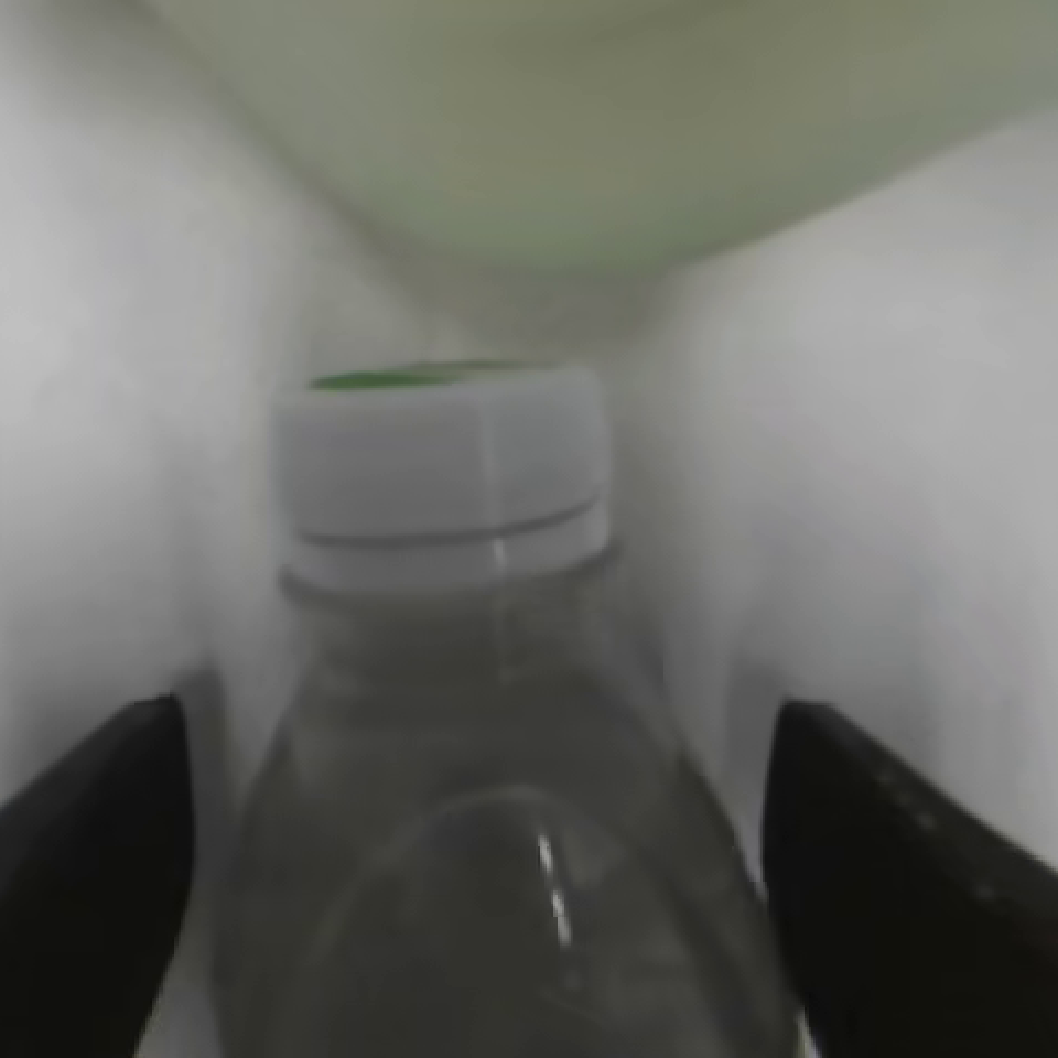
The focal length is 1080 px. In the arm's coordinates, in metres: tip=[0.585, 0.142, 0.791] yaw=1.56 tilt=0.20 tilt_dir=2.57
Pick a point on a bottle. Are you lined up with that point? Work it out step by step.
Bottle: pixel (536, 133)
Going straight down, the gripper lands at: (458, 739)
Offset right in the picture ≈ 0.008 m
Offset up in the picture ≈ 0.074 m
Picture right, in the arm's axes = (cos(yaw), sin(yaw)) = (cos(1.56), sin(1.56)) = (0.011, 1.000)
Picture up, in the arm's axes = (-sin(yaw), cos(yaw)) = (-1.000, 0.011)
Move = offset right · picture right + offset up · picture up = 0.008 · (0.011, 1.000) + 0.074 · (-1.000, 0.011) = (-0.074, 0.009) m
Goal = tip + move = (0.585, 0.142) + (-0.074, 0.009) = (0.511, 0.151) m
Distance to move = √((-0.074)² + 0.009²) = 0.075 m
Lined up (within 0.02 m)? 0.075 ≥ 0.02, so no
